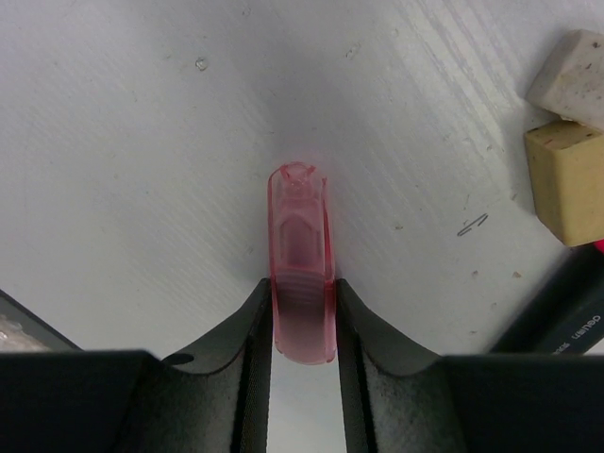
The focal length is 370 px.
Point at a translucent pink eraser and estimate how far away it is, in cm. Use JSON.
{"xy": [300, 250], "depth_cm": 13.2}
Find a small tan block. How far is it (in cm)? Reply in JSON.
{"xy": [564, 150], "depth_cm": 9.9}
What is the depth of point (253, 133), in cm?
12.3
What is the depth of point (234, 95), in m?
0.118
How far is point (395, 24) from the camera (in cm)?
10.4
